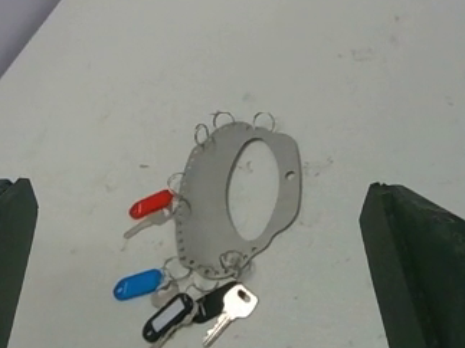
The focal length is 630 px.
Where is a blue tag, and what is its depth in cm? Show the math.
Pixel: (138, 282)
Endpoints: (113, 293), (162, 276)
Apparent size = √((162 - 113)² + (293 - 276)²) = 52 px
Physical size ≈ 4.7 cm
Depth = focal length · physical size / apparent size = 630 · 4.7 / 52 = 56.9 cm
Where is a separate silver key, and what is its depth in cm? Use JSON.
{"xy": [241, 302], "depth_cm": 47.4}
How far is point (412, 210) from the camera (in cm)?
11.9
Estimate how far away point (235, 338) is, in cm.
45.6
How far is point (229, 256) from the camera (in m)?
0.51
